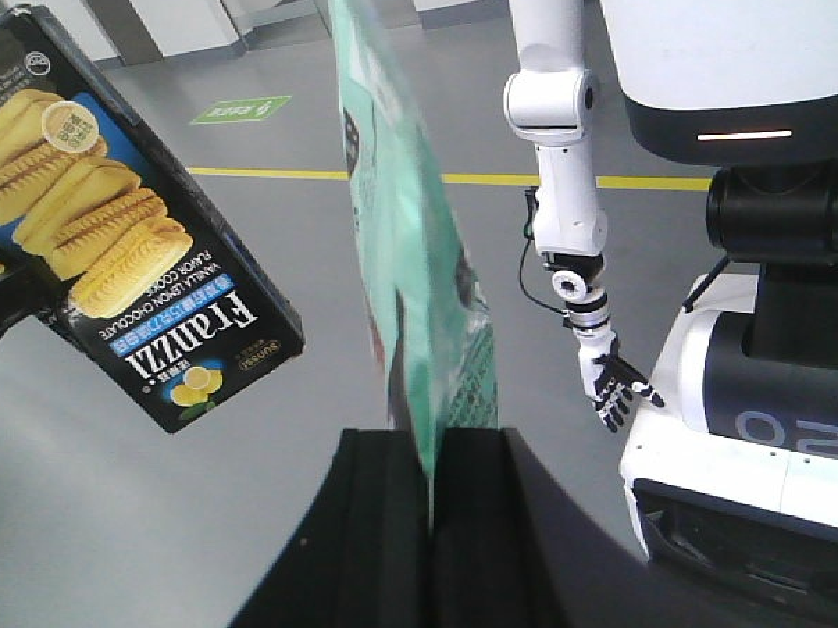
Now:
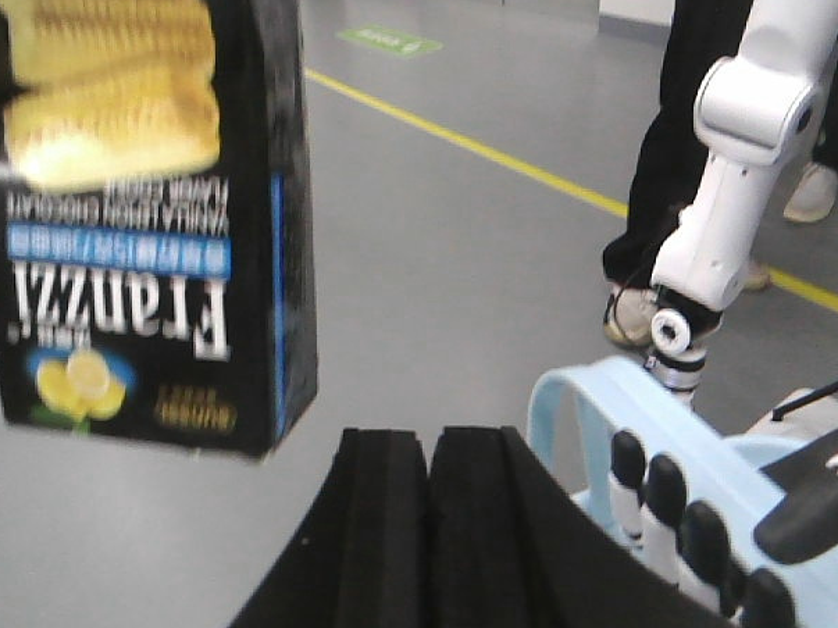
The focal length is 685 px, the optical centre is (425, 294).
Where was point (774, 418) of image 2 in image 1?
[687, 310]
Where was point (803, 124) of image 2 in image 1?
[589, 101]
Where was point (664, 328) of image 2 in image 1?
[564, 284]
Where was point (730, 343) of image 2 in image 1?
[641, 259]
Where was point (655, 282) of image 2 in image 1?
[540, 252]
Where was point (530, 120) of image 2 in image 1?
hidden
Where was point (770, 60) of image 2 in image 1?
[545, 64]
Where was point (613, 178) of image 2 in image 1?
[490, 156]
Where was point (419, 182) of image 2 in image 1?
[325, 230]
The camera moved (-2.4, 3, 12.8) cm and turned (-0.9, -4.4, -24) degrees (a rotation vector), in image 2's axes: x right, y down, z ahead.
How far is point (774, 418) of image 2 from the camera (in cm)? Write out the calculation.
Match in image 1: (687, 310)
Lens distortion: small
Without the rotation = (687, 310) rotated by (0.9, 4.4, 24) degrees = (719, 419)
Shift in x = 719 - 774 = -55 px
Pixels from centre = 719 - 425 = 294 px
Depth = (focal length × move right - pixels from centre × move ahead) / shift = (685 × (-2.4) - 294 × 12.8) / (-55) = (-1644 - 3763.2) / (-55) = -5407.2 / (-55) = 98.3 cm
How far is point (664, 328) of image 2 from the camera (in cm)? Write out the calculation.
Match in image 1: (564, 284)
Lens distortion: small
Without the rotation = (564, 284) rotated by (0.9, 4.4, 24) degrees = (612, 343)
Shift in x = 612 - 664 = -52 px
Pixels from centre = 612 - 425 = 187 px
Depth = (focal length × move right - pixels from centre × move ahead) / shift = (685 × (-2.4) - 187 × 12.8) / (-52) = (-1644 - 2393.6) / (-52) = -4037.6 / (-52) = 77.6 cm
